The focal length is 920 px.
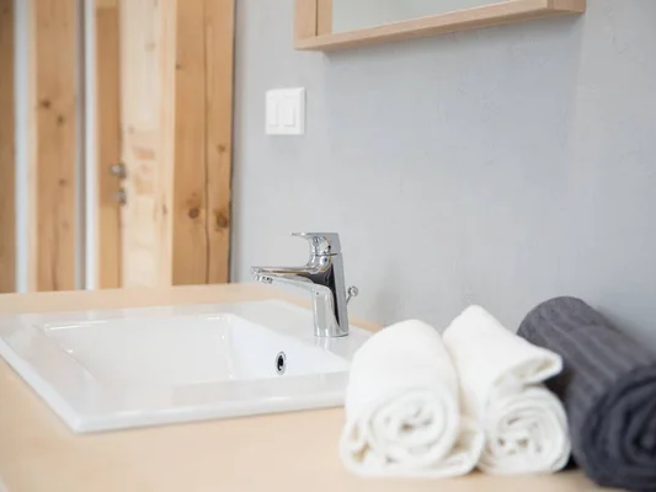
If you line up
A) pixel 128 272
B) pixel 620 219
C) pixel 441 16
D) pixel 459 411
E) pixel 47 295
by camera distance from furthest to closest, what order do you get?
1. pixel 128 272
2. pixel 47 295
3. pixel 441 16
4. pixel 620 219
5. pixel 459 411

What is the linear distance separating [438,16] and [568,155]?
0.27m

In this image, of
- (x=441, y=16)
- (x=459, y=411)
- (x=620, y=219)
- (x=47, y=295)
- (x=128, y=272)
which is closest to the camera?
(x=459, y=411)

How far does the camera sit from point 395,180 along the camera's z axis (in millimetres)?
1418

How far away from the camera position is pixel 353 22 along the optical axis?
57.6 inches

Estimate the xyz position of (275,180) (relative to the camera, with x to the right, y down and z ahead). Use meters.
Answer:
(-0.10, -0.13, 1.79)

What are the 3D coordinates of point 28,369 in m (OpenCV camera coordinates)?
(-0.35, 0.14, 1.07)

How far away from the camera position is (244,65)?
74.6 inches

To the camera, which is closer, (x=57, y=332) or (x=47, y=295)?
(x=57, y=332)

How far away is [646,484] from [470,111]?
644 millimetres

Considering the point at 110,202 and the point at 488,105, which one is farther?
the point at 110,202

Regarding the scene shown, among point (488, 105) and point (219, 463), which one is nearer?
point (219, 463)

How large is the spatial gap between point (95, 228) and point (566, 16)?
1.90 m

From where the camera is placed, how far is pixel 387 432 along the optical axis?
0.78m

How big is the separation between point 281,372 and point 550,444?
0.62m

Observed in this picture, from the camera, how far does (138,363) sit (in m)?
1.42

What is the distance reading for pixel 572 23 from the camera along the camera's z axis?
1.08 metres

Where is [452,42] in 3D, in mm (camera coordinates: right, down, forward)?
(172, -282, 1280)

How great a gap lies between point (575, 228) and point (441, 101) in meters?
0.31

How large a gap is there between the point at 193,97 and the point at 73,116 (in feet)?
3.99

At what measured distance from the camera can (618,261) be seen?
103 cm

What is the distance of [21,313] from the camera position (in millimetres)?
1468

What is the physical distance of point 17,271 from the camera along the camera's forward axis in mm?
3579
